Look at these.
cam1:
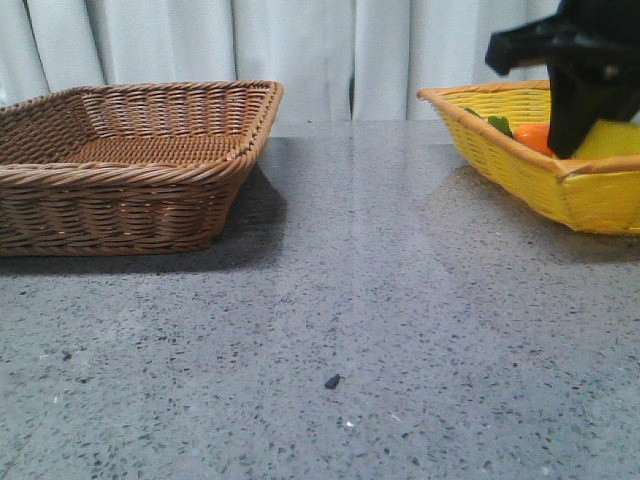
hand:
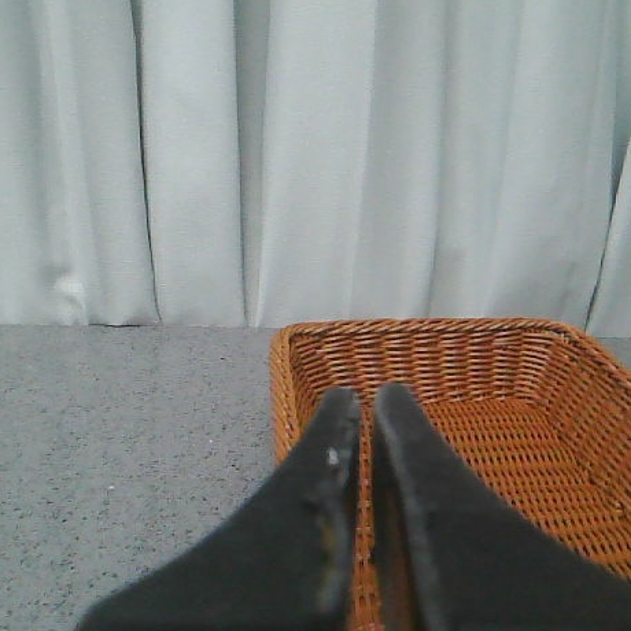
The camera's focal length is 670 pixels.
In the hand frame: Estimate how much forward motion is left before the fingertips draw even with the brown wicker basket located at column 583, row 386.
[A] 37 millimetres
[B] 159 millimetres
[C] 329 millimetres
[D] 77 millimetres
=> C
